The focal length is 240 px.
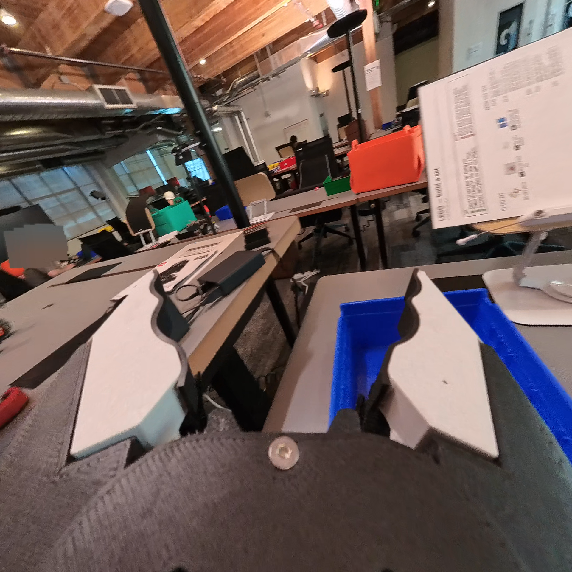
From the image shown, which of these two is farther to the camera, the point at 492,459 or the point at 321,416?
the point at 321,416

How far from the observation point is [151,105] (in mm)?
4989

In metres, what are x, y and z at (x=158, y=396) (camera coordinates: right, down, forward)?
(-0.034, 0.029, 0.063)

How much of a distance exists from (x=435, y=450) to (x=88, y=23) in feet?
16.335

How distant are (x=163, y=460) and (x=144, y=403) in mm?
19

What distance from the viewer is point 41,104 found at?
3.378 m

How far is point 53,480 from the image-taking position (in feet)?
0.159

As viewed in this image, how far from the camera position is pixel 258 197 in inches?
77.63

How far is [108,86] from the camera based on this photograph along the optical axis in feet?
13.470

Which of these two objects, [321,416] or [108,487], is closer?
[108,487]

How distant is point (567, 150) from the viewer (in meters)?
0.336

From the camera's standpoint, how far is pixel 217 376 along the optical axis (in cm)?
44.4

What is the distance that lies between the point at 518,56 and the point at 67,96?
5514 mm

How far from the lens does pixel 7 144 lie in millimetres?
4468

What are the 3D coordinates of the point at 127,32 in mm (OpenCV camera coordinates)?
(-2581, -4133, 3919)

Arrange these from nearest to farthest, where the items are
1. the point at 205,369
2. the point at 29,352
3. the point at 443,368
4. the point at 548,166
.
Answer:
the point at 443,368 → the point at 205,369 → the point at 548,166 → the point at 29,352

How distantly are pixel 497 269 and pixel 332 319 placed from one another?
362mm

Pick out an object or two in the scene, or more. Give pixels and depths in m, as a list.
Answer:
- blue bin (365, 346): 0.450 m
